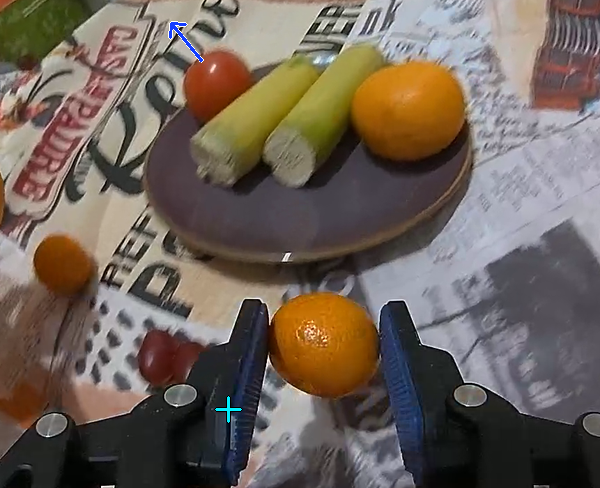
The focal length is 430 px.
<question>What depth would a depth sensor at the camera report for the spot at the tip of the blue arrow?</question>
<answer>Roughly 40.8 centimetres.</answer>
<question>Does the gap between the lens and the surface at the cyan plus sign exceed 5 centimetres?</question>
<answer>Yes.</answer>
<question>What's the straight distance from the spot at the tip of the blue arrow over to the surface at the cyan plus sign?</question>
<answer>Roughly 44.3 centimetres.</answer>
